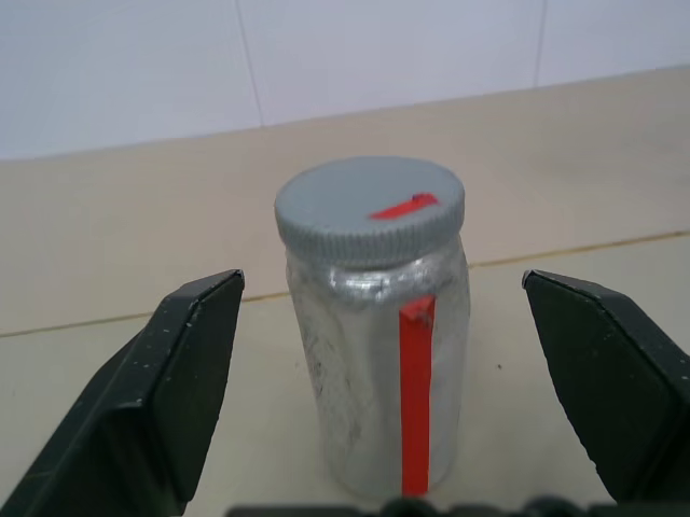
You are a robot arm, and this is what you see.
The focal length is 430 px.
Query: Give me the depth of the jar at (376,366). I need it in centimetres. Reply in plain English.
Result: Roughly 10.7 centimetres.
Query: Give me the depth of the spot at pixel (430,291). I need it in centimetres. Reply in plain English.
Result: 9.8 centimetres from the camera.
Query: depth of the spot at pixel (222,25)
I need it in centimetres. Reply in plain English.
Result: It's 54.2 centimetres away.
